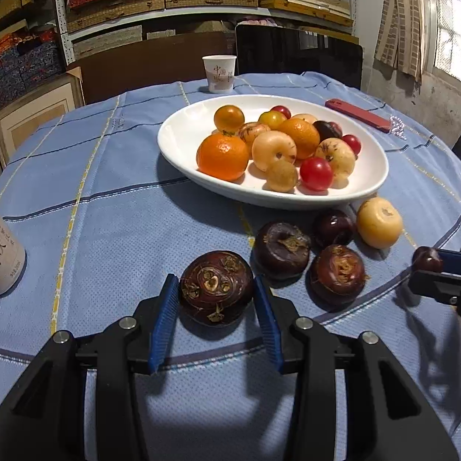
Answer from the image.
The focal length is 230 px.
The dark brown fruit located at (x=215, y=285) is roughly 3.7 cm across.
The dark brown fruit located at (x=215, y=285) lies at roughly 11.0 cm from the camera.
